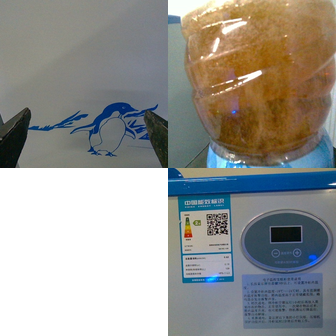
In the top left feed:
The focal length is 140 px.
[request] Say how the jaws should travel, in their own frame, to arrive at the penguin graphic near (110, 129).
a. 2.1in right, 4.6in up, 3.7in forward b. 2.1in left, 4.6in down, 3.7in forward c. 2.1in right, 4.6in down, 3.7in forward d. 2.1in left, 4.6in up, 3.7in forward
[reply] c.
[request] In camera terms, does the TCP go up or down to point at the fridge near (67, 50)?
a. up b. down
[reply] a.
[request] what's the forward distance to the fridge near (67, 50) from the fingertips along the gripper's axis
a. 0.4in b. 0.9in c. 1.9in d. 4.2in
[reply] d.
[request] For alignment with the fridge near (67, 50), what lateral step should the arm take, in inches?
[reply] 0.7in left.
